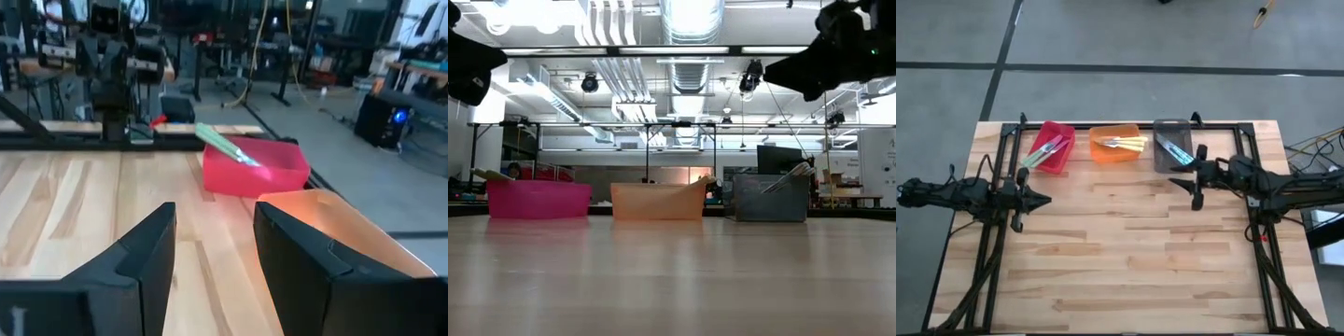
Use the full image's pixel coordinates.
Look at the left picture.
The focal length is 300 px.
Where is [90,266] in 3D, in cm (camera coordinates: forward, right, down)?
(6.1, -2.8, 2.0)

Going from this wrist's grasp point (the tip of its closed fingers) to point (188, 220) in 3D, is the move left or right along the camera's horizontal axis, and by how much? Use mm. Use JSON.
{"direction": "left", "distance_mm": 55}

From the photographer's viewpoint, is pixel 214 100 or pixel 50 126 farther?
pixel 214 100

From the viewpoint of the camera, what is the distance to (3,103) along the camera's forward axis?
0.537 meters

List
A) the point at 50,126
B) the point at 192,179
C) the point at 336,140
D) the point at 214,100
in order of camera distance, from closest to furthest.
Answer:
the point at 192,179
the point at 50,126
the point at 336,140
the point at 214,100

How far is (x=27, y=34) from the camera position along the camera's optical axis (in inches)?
60.61

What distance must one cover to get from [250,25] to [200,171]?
3823mm

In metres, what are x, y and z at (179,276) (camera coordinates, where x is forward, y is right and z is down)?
(0.367, -0.054, 0.131)

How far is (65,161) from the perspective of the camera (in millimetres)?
577

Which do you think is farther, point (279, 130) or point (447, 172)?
point (279, 130)

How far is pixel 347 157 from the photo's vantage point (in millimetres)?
2992

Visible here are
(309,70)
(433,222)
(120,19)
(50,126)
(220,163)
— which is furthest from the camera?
(309,70)

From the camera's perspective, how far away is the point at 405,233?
6.508ft

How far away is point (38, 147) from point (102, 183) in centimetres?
19.5

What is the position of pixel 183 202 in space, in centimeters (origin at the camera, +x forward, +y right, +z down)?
(51.0, -6.9, 5.7)

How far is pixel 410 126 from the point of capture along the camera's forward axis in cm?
353.1

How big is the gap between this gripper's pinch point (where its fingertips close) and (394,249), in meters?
0.347

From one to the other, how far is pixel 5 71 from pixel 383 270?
76.23 inches

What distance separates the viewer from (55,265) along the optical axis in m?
0.348

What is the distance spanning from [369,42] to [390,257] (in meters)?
5.485

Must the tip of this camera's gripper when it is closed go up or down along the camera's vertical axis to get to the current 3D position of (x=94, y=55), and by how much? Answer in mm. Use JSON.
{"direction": "up", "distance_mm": 174}

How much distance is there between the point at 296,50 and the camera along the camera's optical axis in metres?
4.572

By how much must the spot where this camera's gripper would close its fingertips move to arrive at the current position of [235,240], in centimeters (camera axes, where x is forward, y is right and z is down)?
(33.3, 1.6, 8.5)

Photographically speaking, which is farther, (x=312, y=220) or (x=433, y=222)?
(x=433, y=222)

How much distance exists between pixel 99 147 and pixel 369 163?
2.782 meters

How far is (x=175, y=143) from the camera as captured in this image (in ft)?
2.250

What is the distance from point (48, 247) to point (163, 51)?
0.328 metres
